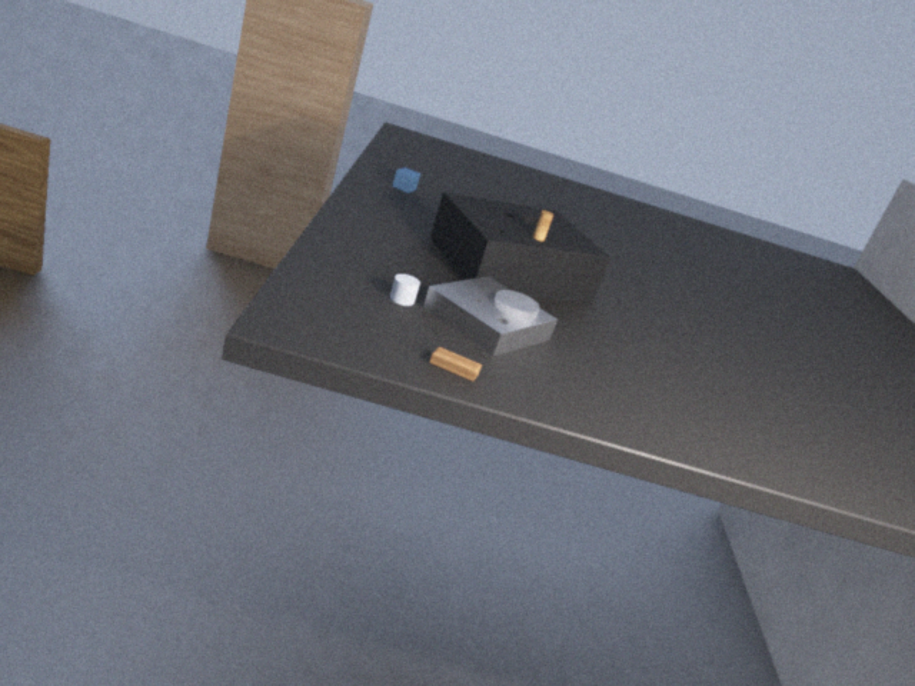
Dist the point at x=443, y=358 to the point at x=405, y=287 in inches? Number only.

5.3

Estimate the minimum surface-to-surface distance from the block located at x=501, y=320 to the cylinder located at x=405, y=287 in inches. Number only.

0.5

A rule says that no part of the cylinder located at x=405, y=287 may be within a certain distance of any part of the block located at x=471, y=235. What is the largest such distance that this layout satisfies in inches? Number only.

4.1

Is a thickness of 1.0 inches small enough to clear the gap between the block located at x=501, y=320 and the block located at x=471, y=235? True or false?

False

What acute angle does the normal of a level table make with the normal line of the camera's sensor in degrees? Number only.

64

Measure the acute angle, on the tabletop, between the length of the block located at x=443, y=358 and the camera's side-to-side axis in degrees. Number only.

18

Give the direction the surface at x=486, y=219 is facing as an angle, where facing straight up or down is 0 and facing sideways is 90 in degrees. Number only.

0

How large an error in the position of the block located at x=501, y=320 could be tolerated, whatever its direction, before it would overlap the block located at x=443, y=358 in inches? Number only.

2.1

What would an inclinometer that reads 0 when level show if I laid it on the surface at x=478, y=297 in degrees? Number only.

0

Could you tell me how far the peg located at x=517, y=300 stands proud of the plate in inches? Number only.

0.4

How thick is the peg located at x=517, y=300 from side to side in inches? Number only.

2.1

